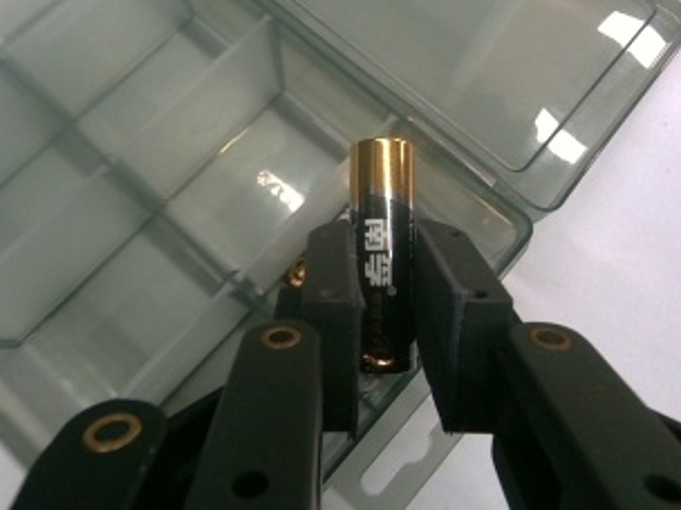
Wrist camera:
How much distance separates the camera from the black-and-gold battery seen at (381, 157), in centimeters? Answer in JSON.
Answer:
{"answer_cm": 8.9}
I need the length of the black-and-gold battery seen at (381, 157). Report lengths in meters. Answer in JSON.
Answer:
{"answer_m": 0.042}
